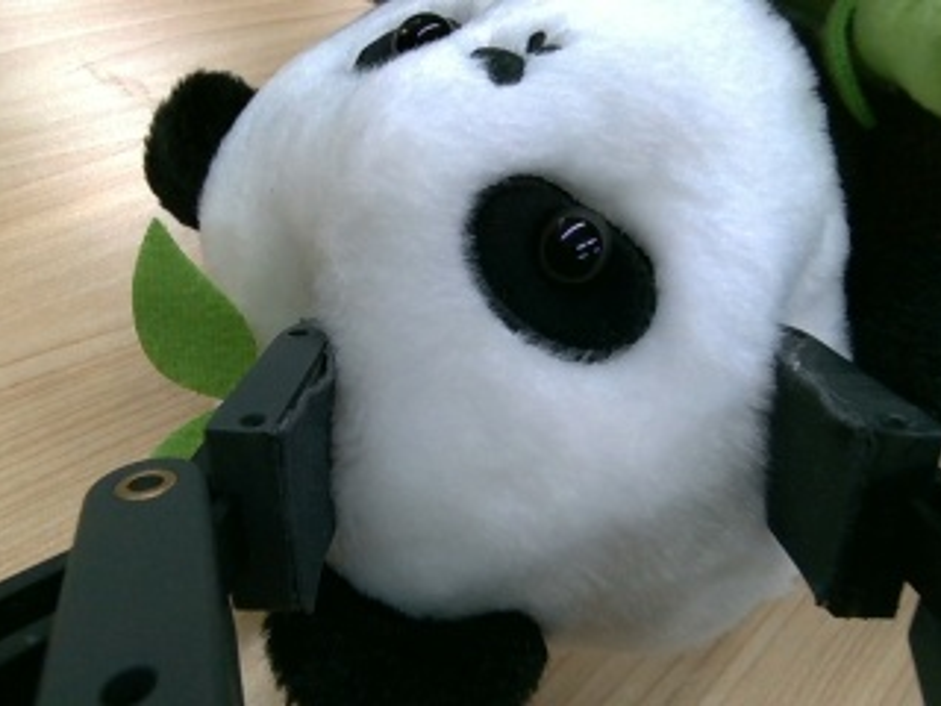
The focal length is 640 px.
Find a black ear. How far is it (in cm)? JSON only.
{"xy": [195, 119], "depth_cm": 13.8}
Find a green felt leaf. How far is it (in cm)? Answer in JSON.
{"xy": [198, 345], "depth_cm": 12.0}
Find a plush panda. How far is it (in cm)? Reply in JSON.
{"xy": [557, 189], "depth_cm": 9.7}
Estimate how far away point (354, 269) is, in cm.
10.1
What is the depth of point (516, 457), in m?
0.091
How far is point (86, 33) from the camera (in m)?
0.243
